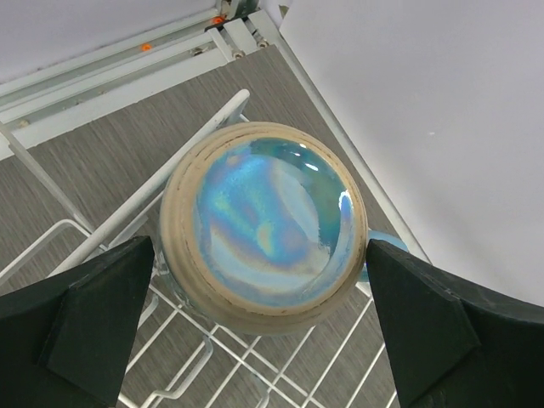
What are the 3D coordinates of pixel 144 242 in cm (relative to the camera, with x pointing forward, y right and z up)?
(14.2, -5.0, -1.5)

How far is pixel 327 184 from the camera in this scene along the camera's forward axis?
14.7cm

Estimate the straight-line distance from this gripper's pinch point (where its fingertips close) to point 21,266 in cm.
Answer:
16.2

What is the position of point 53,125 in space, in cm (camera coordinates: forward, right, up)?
(28.0, -17.0, 6.1)

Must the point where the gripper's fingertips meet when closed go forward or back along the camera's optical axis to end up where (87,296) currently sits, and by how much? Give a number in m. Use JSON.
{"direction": "back", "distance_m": 0.054}

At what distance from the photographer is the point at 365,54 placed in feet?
0.986

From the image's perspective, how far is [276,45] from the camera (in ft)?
1.197

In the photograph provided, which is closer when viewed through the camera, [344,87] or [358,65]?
[358,65]

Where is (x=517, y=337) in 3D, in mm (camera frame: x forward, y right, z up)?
(63, 42, -23)

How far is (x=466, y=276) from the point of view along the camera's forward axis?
1.108ft

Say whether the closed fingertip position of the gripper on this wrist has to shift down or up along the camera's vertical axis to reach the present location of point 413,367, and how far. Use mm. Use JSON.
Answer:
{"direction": "down", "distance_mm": 28}

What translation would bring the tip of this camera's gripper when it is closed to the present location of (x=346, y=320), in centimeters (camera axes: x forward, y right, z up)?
(15.8, 6.8, -7.9)

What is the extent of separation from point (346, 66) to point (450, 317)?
280mm

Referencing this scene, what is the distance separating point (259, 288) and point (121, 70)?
278 mm

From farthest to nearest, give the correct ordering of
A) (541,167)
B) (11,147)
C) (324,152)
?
1. (11,147)
2. (541,167)
3. (324,152)

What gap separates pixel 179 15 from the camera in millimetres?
354

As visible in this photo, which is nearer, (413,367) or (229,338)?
(413,367)

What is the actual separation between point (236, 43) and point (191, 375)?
0.293 metres

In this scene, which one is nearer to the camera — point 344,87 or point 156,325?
point 156,325

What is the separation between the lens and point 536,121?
0.225m

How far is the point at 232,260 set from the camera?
0.430 ft

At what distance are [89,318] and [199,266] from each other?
0.039 m

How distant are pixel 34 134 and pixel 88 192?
66mm

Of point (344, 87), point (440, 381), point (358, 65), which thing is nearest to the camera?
point (440, 381)

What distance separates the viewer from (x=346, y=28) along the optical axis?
0.301 metres

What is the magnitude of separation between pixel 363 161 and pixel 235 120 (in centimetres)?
21.7

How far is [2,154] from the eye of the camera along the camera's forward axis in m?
0.260
